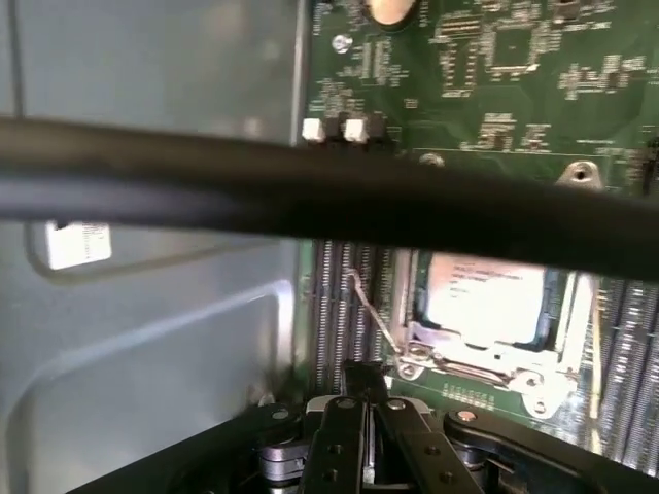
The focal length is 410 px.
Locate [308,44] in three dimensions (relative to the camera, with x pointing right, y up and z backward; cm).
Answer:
(-1.0, 9.7, -19.0)

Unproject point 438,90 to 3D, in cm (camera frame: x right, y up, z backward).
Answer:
(4.5, 6.7, -16.7)

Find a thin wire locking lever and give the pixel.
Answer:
(373, 314)

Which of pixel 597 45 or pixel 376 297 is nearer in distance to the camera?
pixel 597 45

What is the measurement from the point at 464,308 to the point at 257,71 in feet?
0.426

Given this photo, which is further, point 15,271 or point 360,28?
point 360,28

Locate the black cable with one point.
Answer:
[310,197]

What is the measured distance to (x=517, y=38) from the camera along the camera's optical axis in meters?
0.152

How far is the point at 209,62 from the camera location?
14.3cm

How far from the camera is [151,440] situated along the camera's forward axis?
0.484 feet

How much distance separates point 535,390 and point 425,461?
105 mm

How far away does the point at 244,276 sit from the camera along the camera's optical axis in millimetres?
177

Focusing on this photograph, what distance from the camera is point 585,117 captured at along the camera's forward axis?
0.145 meters

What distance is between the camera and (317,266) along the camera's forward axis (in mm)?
204

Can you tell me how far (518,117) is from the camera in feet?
0.509

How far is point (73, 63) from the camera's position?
0.103m

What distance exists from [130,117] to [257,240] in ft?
0.248

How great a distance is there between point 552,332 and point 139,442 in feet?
0.521

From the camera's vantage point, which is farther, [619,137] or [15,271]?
[619,137]
